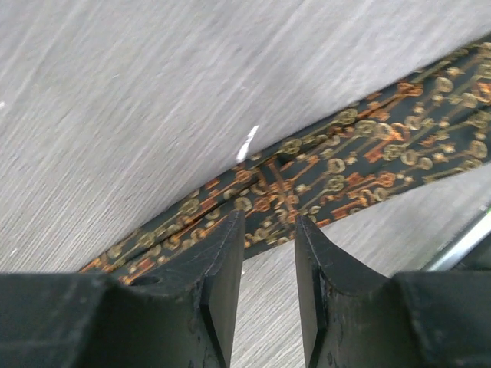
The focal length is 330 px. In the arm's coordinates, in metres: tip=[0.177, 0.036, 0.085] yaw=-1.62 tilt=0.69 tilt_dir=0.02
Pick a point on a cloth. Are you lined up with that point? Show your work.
Cloth: pixel (483, 103)
Where the gripper would land if lowered vertically: (276, 189)
Error right in the picture ~ 0.133 m
Error up in the picture ~ 0.057 m
Picture right, in the arm's axes = (cos(yaw), sin(yaw)) = (cos(-1.62), sin(-1.62)) = (-0.049, -0.999)
Picture up, in the arm's axes = (-sin(yaw), cos(yaw)) = (0.999, -0.049)
Move = error right * picture right + error up * picture up = 0.133 * (-0.049, -0.999) + 0.057 * (0.999, -0.049) = (0.050, -0.136) m
Goal = tip + move = (0.177, 0.036) + (0.050, -0.136) = (0.227, -0.100) m
Length of the move = sqrt(0.050**2 + (-0.136)**2) = 0.145 m
Lined up (within 0.02 m)? 0.145 >= 0.02, so no
